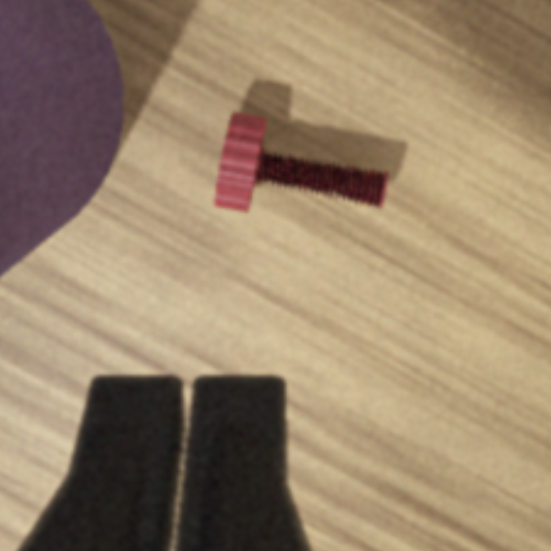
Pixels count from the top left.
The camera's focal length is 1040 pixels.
1. Give me the depth of the point at <539, 515>. Answer in centimetres. Digits only.
22.9
2. Give me the depth of the point at <177, 91>. Answer in centimetres. Digits only.
21.0
3. Give me the depth of the bolt at <253, 167>. Answer in centimetres. Digits only.
19.4
4. Give me the depth of the point at <397, 317>. Answer in centimetres. Digits only.
21.9
5. Give me the depth of the point at <128, 138>. Answer in centimetres. Digits only.
21.3
6. Give me the depth of the point at <446, 393>. Answer in centimetres. Digits only.
22.3
7. Check: the point at <28, 476> nearer than 10 cm to camera?
Nope
8. Give me the direct distance from the bolt at <253, 167> to the point at <471, 116>. Answer in centimetres. Digits only.
4.8
